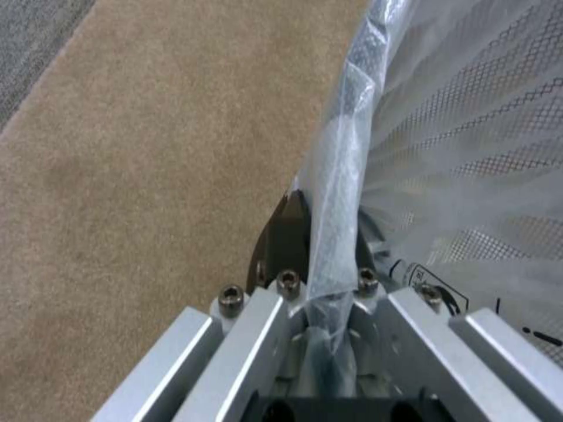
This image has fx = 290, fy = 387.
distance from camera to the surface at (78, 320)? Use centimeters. I'd estimate 32.9 centimeters.
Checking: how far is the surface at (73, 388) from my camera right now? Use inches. About 12.2 inches.
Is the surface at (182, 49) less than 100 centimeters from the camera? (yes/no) Yes
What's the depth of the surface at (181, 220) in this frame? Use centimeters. It's roughly 39.6 centimeters from the lens.
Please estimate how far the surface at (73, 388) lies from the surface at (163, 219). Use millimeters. roughly 174 millimeters
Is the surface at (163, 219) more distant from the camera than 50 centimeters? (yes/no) No
